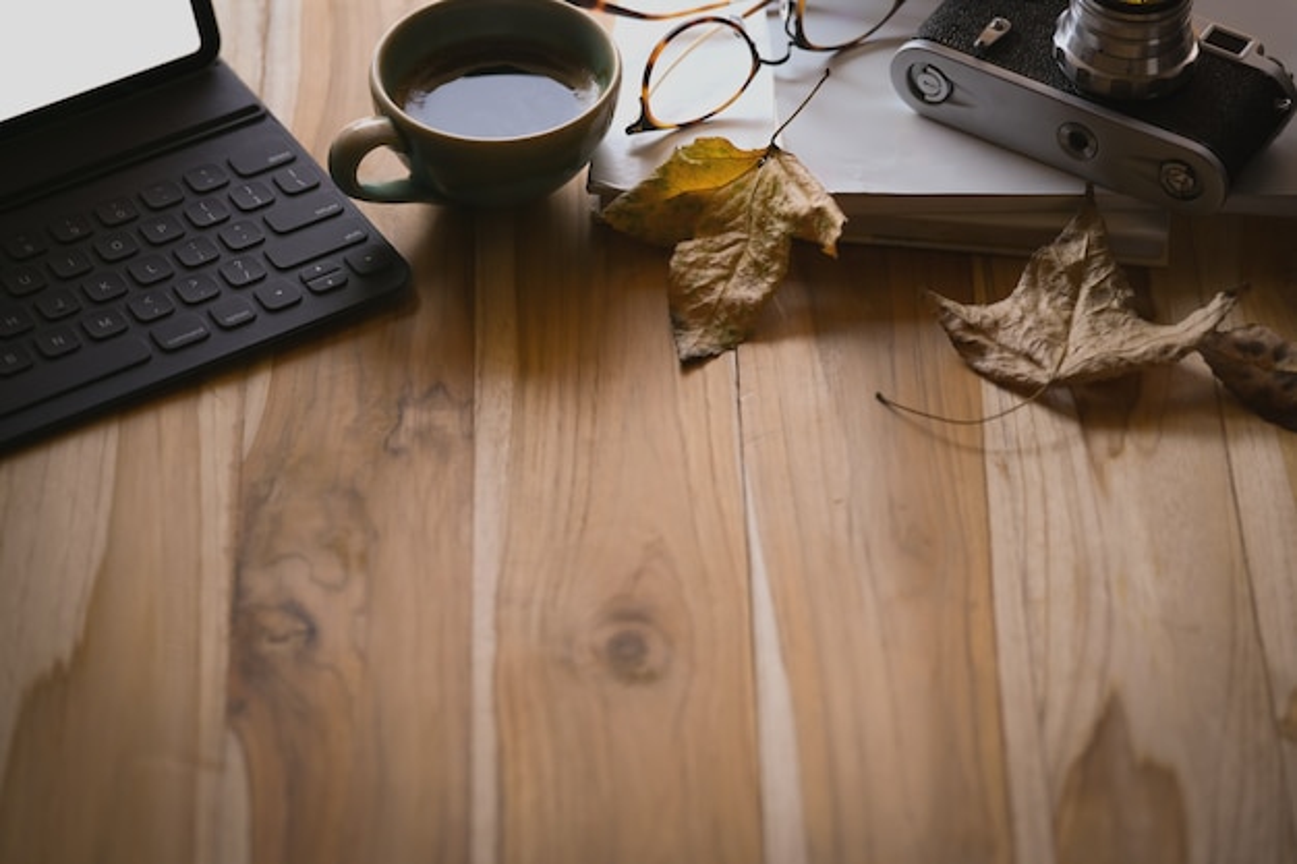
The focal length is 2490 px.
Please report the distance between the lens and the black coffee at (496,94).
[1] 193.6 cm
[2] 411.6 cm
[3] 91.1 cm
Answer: 3
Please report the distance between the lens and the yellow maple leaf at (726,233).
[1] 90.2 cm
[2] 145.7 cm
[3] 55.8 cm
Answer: 1
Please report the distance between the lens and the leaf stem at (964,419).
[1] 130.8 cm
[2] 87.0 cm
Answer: 2
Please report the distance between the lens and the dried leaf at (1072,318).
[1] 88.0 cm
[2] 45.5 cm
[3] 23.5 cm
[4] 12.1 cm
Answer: 1
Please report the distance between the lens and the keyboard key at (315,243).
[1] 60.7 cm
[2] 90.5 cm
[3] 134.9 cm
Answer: 2
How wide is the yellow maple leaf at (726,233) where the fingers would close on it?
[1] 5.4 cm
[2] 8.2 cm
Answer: 2
